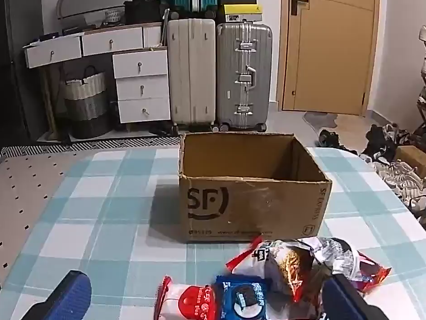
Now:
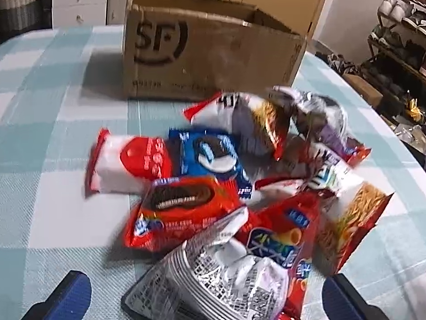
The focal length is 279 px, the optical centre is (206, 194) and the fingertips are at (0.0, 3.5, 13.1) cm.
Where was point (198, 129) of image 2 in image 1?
[238, 277]
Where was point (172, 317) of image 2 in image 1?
out of view
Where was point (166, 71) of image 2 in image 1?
[214, 223]
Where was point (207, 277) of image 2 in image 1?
out of view
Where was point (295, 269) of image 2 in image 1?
out of view
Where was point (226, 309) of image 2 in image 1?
out of view
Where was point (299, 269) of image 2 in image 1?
out of view
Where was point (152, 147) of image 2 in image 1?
[201, 297]
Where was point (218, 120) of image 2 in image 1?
[253, 270]
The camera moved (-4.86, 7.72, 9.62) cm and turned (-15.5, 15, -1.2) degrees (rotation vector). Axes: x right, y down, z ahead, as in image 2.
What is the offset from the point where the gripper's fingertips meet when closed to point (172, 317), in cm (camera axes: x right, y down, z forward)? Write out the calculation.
In image 1: out of view, so can't triangulate
Estimated depth ~ 15.0 cm
Right of the camera ~ -2.0 cm
Down from the camera ~ 7.1 cm
Offset = (right, down, depth) - fingertips = (-2.0, 7.1, 15.0) - (0.0, 3.5, 13.1) = (-2.0, 3.6, 1.9) cm
Would closing now pinch that exact spot? no
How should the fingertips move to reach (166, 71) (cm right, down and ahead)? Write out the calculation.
In image 1: (214, 223)
Lens distortion: too large to triangulate
Estimated depth ~ 31.1 cm
Right of the camera ~ -4.9 cm
Down from the camera ~ -14.8 cm
Offset = (right, down, depth) - fingertips = (-4.9, -14.8, 31.1) - (0.0, 3.5, 13.1) = (-4.9, -18.3, 18.0) cm
Would closing now pinch that exact spot? no
